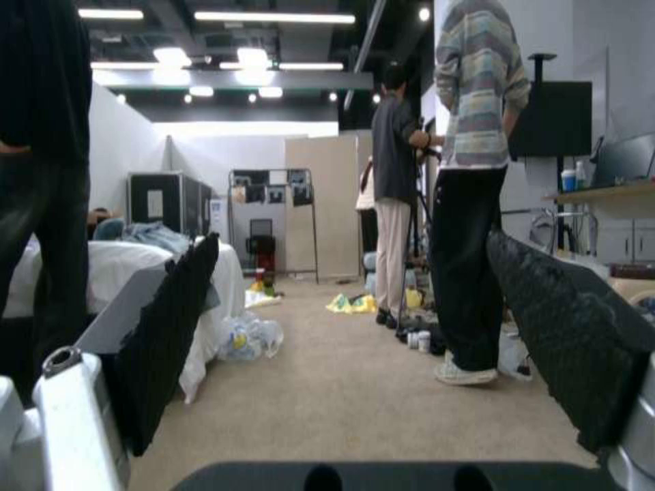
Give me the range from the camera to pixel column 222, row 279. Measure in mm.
2419 mm
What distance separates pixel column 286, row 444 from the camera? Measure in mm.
1242 mm
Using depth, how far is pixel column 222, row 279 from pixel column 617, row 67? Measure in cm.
495.8 cm
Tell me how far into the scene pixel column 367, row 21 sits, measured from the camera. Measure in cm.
659.2 cm
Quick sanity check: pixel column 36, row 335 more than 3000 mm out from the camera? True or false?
False
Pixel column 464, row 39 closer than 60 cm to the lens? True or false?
False
